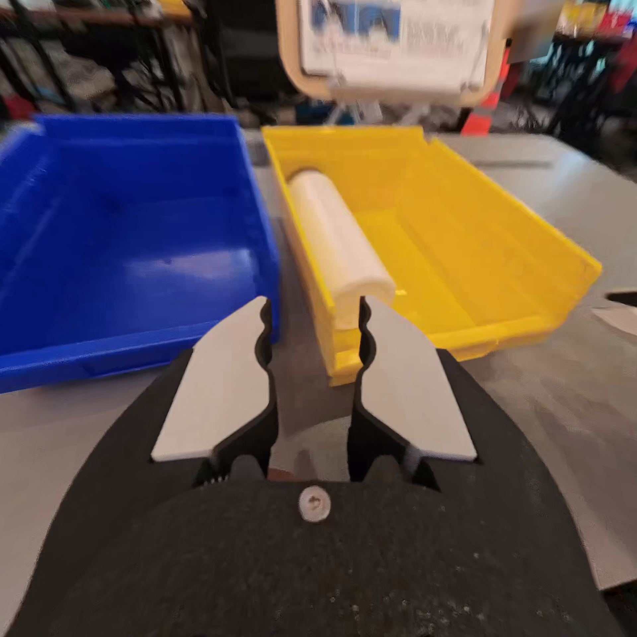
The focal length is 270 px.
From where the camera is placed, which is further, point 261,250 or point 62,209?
point 62,209

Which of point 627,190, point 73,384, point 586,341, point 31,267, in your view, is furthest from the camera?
point 627,190

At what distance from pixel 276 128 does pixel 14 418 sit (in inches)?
14.28

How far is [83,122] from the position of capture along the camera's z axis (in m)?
0.30

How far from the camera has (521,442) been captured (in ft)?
0.21

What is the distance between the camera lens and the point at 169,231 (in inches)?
13.49

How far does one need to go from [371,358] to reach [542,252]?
23.6 centimetres

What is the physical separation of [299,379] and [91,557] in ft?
0.62

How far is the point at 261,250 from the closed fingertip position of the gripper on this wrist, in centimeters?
11.2

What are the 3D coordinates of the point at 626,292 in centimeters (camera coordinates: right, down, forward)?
(23.2, -1.9, 20.1)

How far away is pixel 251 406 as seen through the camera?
7.2 centimetres

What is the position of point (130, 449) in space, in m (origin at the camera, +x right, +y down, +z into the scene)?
(-0.043, 0.030, 0.062)

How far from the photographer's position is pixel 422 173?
354mm

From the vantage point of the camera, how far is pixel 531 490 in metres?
0.06

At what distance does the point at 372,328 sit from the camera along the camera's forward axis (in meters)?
0.10

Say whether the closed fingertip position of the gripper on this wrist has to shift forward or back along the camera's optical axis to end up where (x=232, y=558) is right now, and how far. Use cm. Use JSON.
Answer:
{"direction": "back", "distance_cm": 10.1}

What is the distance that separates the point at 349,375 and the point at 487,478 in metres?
0.15

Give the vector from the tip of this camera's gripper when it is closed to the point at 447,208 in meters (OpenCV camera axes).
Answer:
(0.156, -0.122, 0.178)

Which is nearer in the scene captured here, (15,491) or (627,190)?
(15,491)

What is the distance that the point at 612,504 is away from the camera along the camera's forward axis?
0.19 metres

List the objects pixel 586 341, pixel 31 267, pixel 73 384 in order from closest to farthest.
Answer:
pixel 73 384 → pixel 31 267 → pixel 586 341

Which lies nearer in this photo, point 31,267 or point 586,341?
point 31,267

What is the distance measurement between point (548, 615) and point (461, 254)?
0.32 meters

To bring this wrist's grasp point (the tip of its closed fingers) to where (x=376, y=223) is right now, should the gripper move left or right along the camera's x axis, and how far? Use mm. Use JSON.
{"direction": "right", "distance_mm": 86}

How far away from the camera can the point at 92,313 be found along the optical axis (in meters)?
0.26

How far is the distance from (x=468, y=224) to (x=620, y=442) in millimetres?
235

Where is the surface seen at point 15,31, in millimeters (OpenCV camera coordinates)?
(-1738, -1649, 1535)
